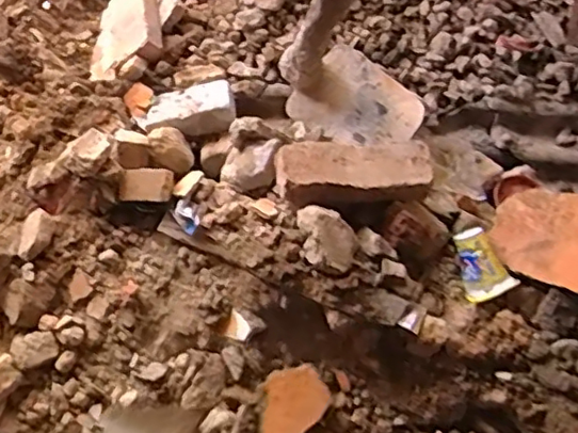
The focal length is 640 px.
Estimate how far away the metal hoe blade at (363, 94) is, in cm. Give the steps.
Edges: (322, 58), (419, 128)
Real span ≈ 19.1 cm
Apparent span = √((419 - 322)² + (128 - 58)²) = 120 px
Depth = focal length × real span / apparent span = 640 × 19.1 / 120 = 101.9 cm
